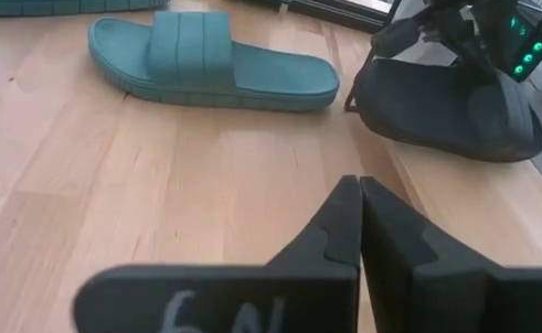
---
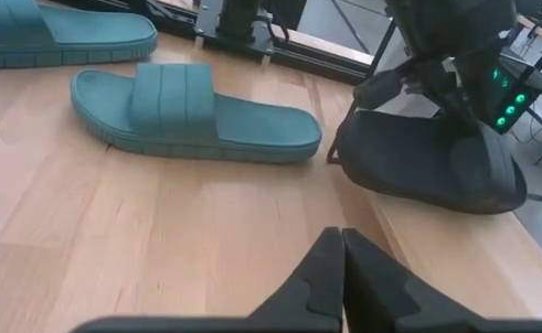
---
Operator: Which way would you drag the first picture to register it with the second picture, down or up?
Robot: down
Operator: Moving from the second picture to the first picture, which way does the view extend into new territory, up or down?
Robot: down
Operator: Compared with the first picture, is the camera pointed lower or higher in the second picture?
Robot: higher
